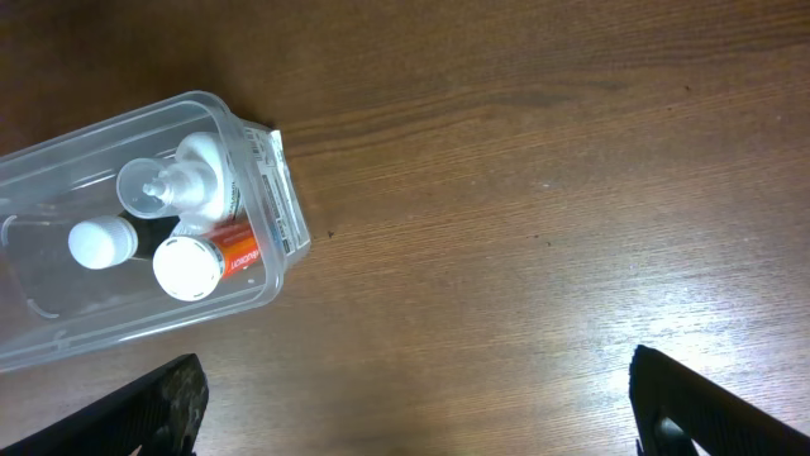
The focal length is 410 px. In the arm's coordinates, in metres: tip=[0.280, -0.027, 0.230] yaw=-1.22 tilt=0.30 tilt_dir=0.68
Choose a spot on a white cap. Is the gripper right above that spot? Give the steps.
White cap: at (103, 240)
Going straight down, the gripper lands at: (433, 228)
Error right in the picture ≈ -0.189 m
Error up in the picture ≈ 0.006 m (measured in the arm's xy plane; from this camera angle, the point appears below the landing spot)
Picture right, in the arm's axes = (cos(yaw), sin(yaw)) = (cos(-1.22), sin(-1.22)) = (0.344, -0.939)
Picture up, in the arm's axes = (-sin(yaw), cos(yaw)) = (0.939, 0.344)
Move = error right × picture right + error up × picture up = -0.189 × (0.344, -0.939) + 0.006 × (0.939, 0.344) = (-0.059, 0.180) m
Goal = tip + move = (0.280, -0.027) + (-0.059, 0.180) = (0.221, 0.153) m
Length of the move = √((-0.059)² + 0.180²) = 0.189 m
Lined up (within 0.02 m)? 0.189 ≥ 0.02, so no
